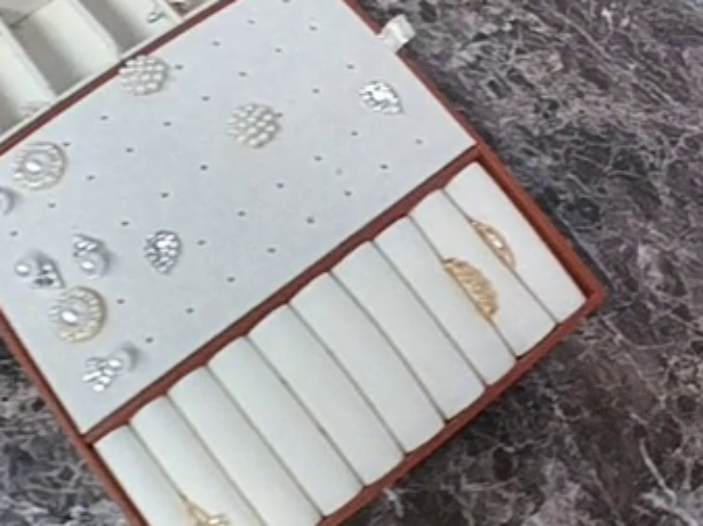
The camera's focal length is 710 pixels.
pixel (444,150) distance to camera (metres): 0.221
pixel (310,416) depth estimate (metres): 0.196
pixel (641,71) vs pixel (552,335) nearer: pixel (552,335)
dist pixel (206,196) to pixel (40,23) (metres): 0.093
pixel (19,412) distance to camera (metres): 0.204
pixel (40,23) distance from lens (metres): 0.223
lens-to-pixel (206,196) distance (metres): 0.207
